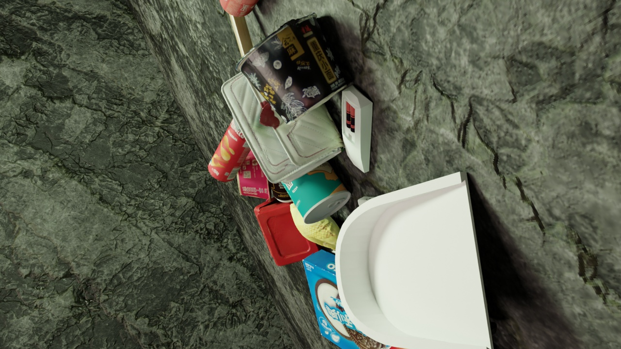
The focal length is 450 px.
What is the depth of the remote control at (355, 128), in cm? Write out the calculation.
Edge pixels: (357, 89), (357, 167)
True span across the line of sight ≈ 11.6 cm
Span in pixels = 167 - 89 = 78 px
Depth = focal length × true span / span in pixels = 450 × 11.6 / 78 = 66.9 cm
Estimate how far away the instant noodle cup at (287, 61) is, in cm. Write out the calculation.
Edge pixels: (238, 71), (315, 14)
True span across the line of sight ≈ 13.7 cm
Span in pixels = √((315 - 238)² + (71 - 14)²) = 96 px
Depth = focal length × true span / span in pixels = 450 × 13.7 / 96 = 64.2 cm
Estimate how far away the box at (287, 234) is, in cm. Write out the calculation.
Edge pixels: (264, 201), (300, 261)
True span across the line of sight ≈ 17.6 cm
Span in pixels = √((300 - 264)² + (261 - 201)²) = 70 px
Depth = focal length × true span / span in pixels = 450 × 17.6 / 70 = 113.1 cm
